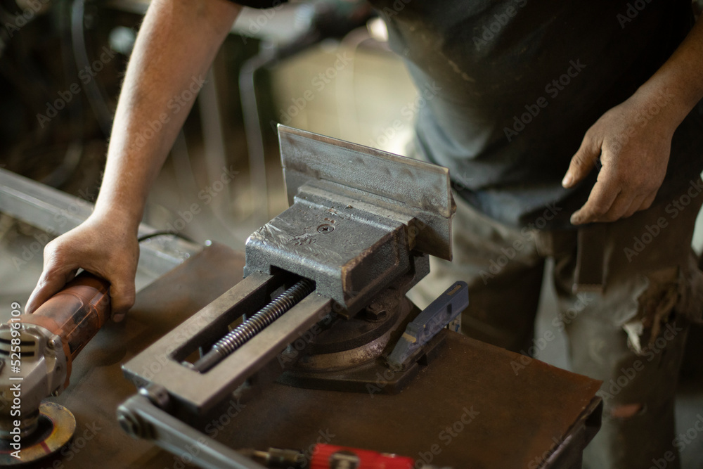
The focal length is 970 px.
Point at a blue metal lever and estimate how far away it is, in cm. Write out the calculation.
Location: (429, 323)
Endpoints: (389, 365), (467, 285)
Size in the image = √((467 - 389)² + (365 - 285)²) = 112 px
Real size ≈ 11.1 cm
Distance from the camera = focal length × real size / size in the image = 970 × 11.1 / 112 = 96.1 cm
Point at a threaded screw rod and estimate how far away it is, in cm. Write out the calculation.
Location: (254, 325)
Endpoints: (195, 368), (311, 281)
Size in the image = √((311 - 195)² + (368 - 281)²) = 145 px
Real size ≈ 13.4 cm
Distance from the camera = focal length × real size / size in the image = 970 × 13.4 / 145 = 89.6 cm
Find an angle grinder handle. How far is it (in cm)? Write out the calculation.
Location: (74, 312)
Endpoints: (53, 332), (107, 281)
Size in the image = √((107 - 53)² + (332 - 281)²) = 74 px
Real size ≈ 7.6 cm
Distance from the camera = focal length × real size / size in the image = 970 × 7.6 / 74 = 99.6 cm
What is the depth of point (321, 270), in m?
0.902
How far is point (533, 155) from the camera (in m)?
1.196
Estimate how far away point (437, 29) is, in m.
1.125
